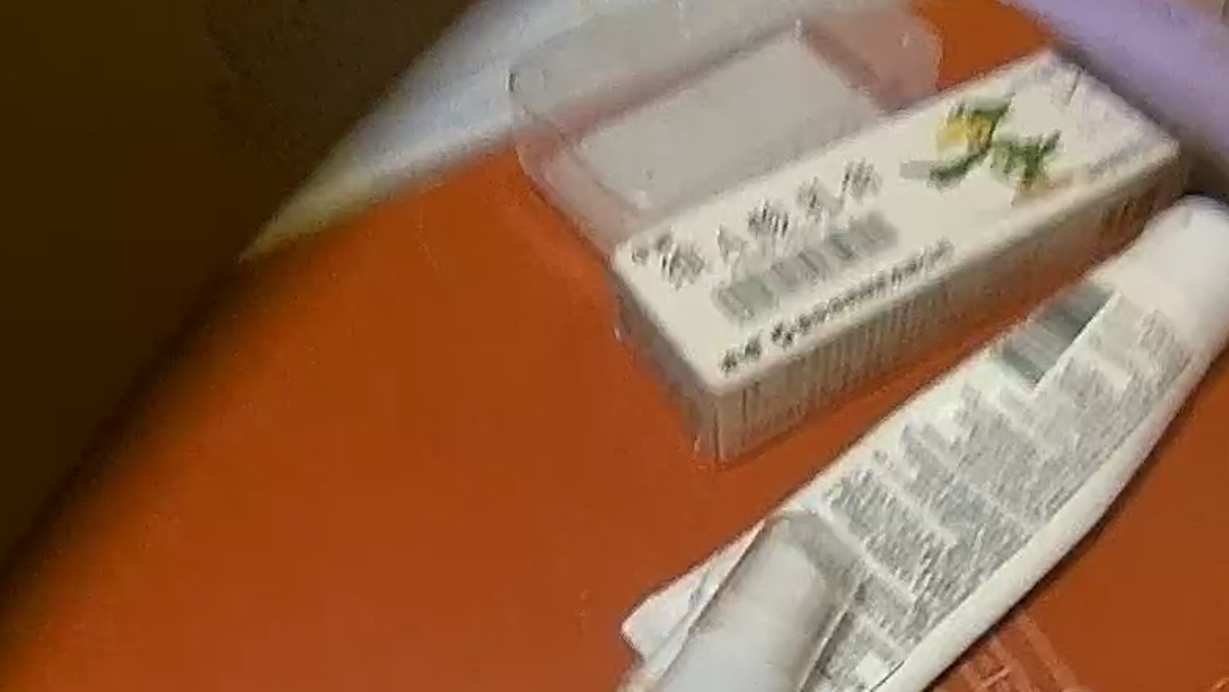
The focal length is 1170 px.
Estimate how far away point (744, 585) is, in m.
0.184
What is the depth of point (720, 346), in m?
0.204
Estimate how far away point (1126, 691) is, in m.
0.193
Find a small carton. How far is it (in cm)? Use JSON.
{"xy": [797, 285], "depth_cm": 21.1}
